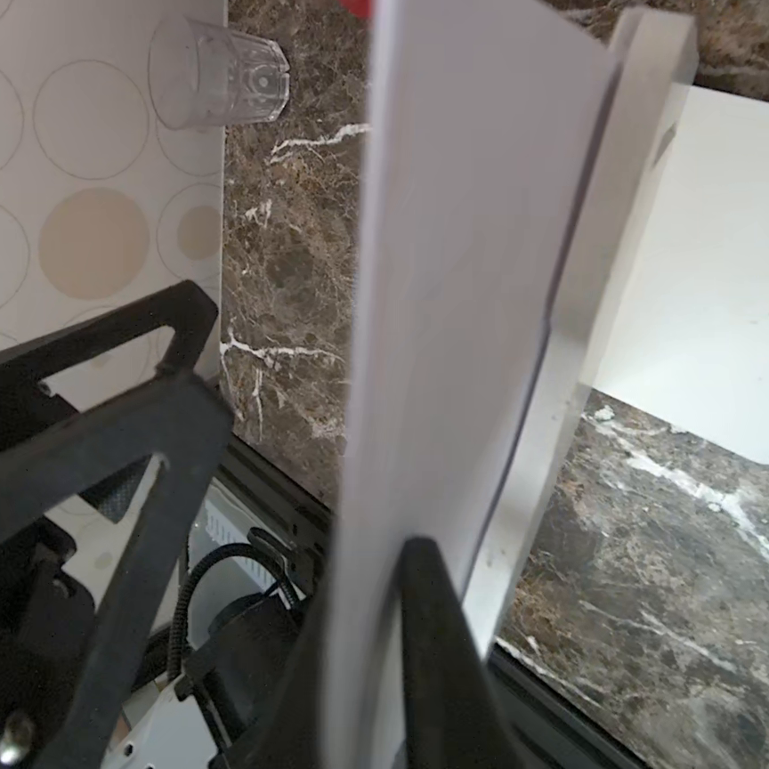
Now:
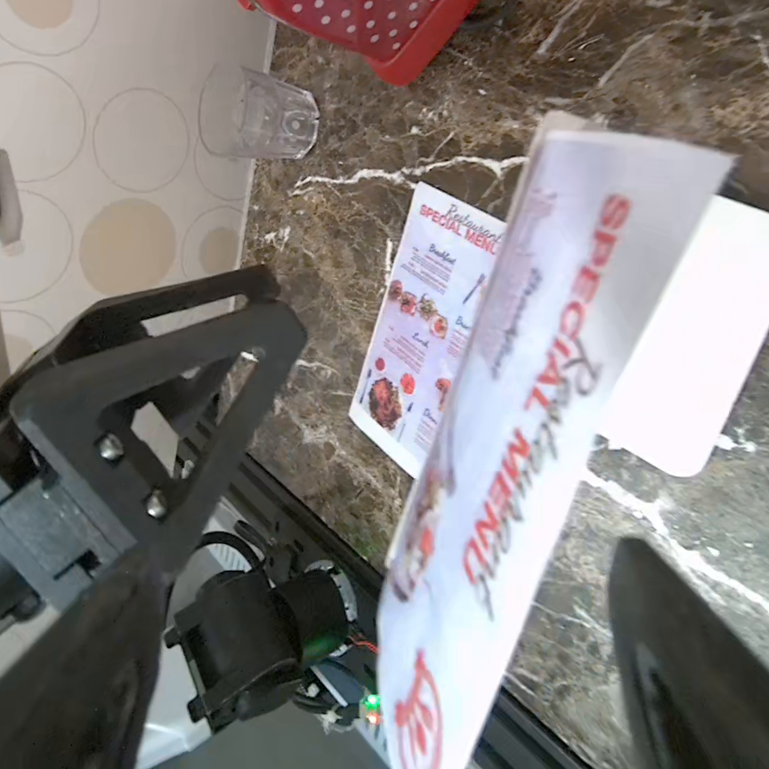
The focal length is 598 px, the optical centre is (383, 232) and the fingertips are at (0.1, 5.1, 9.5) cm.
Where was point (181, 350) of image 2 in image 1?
[29, 484]
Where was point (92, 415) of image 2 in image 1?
out of view
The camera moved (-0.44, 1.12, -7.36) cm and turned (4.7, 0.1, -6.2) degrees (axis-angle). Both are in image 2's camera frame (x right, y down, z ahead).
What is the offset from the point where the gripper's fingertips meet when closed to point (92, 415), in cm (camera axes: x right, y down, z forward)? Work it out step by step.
In image 1: out of view, so can't triangulate
Depth by eye ≈ 16.5 cm
Right of the camera ≈ -8.1 cm
Down from the camera ≈ 4.7 cm
Offset = (right, down, depth) − fingertips = (-8.1, 4.7, 16.5) − (0.1, 5.1, 9.5) = (-8.2, -0.4, 7.0) cm
If I closed now, would that point be between the fingertips? no
